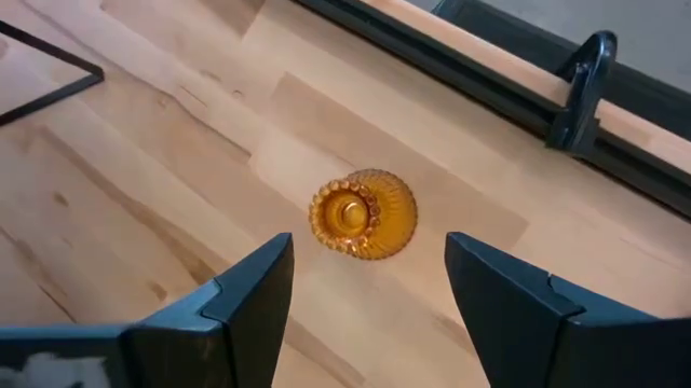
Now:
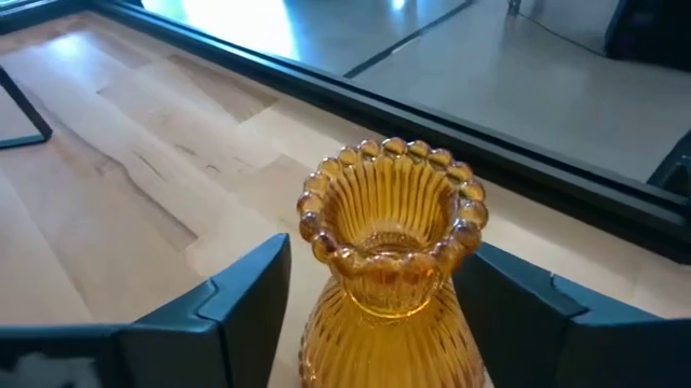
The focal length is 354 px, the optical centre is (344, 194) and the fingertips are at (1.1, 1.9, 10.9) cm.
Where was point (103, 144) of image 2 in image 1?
[150, 79]
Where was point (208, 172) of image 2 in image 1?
[237, 97]
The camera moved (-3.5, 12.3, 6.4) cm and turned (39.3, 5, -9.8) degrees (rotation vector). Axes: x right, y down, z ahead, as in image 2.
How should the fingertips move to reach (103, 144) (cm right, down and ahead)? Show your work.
Match in image 1: (150, 79)
Lens distortion: small
Without the rotation = (150, 79) rotated by (-39.3, -5, 9.8) degrees = (112, 294)
Disparity in y = 294 - 144 = 150 px
Pixels from centre = 294 - 194 = 100 px
Depth = (focal length * move down - pixels from centre * move ahead) / disparity = (354 * 12.3 - 100 * 6.4) / 150 = (4354.2 - 640) / 150 = 3714.2 / 150 = 24.8 cm
Right of the camera: about -17.2 cm
Down from the camera: about -3.5 cm
Offset = (right, down, depth) - fingertips = (-17.2, -3.5, 24.8) - (1.1, 1.9, 10.9) = (-18.3, -5.4, 13.9) cm
Would the fingertips close on that exact spot? no
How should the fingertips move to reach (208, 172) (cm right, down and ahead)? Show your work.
Match in image 1: (237, 97)
Lens distortion: small
Without the rotation = (237, 97) rotated by (-39.3, -5, 9.8) degrees = (194, 329)
Disparity in y = 329 - 172 = 157 px
Pixels from centre = 329 - 194 = 135 px
Depth = (focal length * move down - pixels from centre * move ahead) / disparity = (354 * 12.3 - 135 * 6.4) / 157 = (4354.2 - 864) / 157 = 3490.2 / 157 = 22.2 cm
Right of the camera = (x - centre x) * depth / focal length = (208 - 344) * 22.2 / 354 = -8.5 cm
Down from the camera = (y - centre y) * depth / focal length = (172 - 194) * 22.2 / 354 = -1.4 cm
Offset = (right, down, depth) - fingertips = (-8.5, -1.4, 22.2) - (1.1, 1.9, 10.9) = (-9.6, -3.3, 11.3) cm
Would the fingertips close on that exact spot? no
